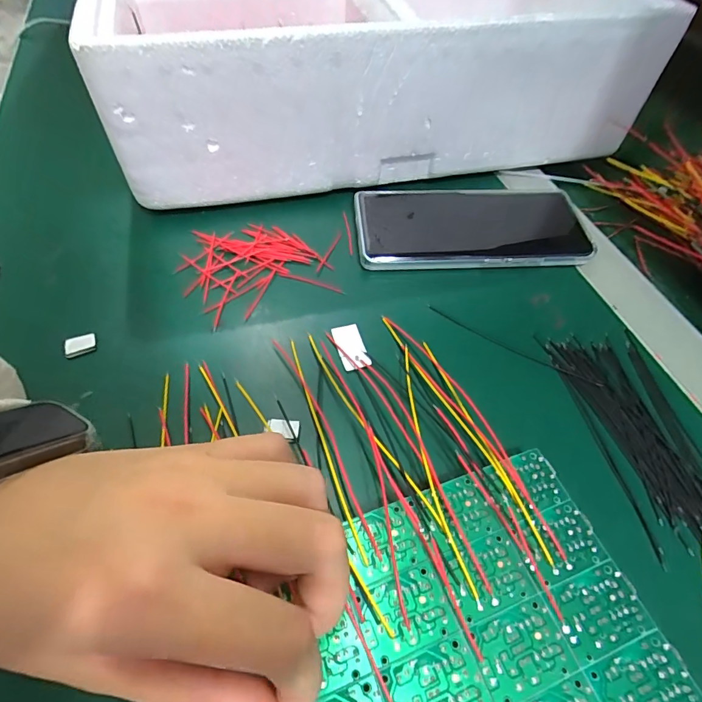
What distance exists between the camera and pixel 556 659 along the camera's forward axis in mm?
156

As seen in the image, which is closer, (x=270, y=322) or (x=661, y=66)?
(x=270, y=322)

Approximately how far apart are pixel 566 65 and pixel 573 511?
11.50 inches

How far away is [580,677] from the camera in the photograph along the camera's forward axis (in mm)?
154

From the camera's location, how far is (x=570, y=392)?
9.38 inches

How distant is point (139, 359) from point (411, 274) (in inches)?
6.84

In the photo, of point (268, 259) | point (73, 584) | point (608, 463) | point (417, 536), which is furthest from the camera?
point (268, 259)

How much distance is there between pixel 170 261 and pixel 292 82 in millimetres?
134

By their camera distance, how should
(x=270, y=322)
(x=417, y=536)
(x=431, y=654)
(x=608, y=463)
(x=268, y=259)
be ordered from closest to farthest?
(x=431, y=654)
(x=417, y=536)
(x=608, y=463)
(x=270, y=322)
(x=268, y=259)

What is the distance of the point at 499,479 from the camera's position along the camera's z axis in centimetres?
19.4

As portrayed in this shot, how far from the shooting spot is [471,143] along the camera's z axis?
1.071 ft

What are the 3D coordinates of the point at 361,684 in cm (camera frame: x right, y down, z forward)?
(0.3, 11.6, 15.0)

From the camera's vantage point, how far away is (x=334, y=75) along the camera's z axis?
0.26 metres

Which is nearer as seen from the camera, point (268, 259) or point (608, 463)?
point (608, 463)

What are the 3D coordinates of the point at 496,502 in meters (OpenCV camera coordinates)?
(0.064, 0.066, 0.189)

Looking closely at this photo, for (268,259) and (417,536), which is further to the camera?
(268,259)

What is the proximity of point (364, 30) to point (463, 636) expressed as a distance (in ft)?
1.00

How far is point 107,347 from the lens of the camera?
0.25m

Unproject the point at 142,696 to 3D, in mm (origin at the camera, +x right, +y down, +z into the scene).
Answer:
(-60, 99, 124)

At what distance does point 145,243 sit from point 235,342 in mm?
111

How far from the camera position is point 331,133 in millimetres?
291

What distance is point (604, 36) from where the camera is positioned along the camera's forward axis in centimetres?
28.7

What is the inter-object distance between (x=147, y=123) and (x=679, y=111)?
0.77 meters
